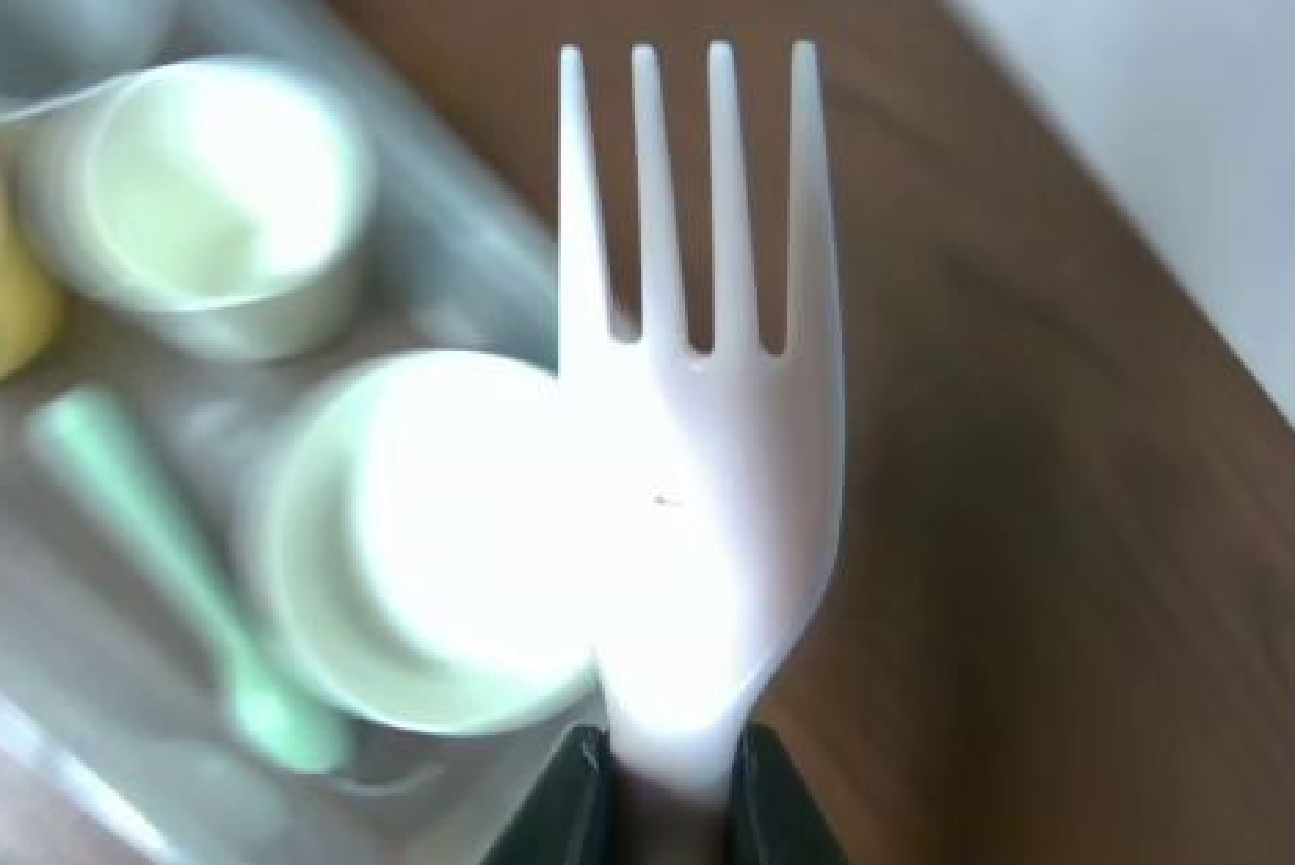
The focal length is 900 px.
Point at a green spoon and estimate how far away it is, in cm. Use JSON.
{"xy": [84, 438], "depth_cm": 31.3}
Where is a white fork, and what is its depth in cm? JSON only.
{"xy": [705, 429], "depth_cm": 8.5}
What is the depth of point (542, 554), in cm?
31.1
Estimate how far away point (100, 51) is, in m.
0.328
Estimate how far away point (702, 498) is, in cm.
8.6
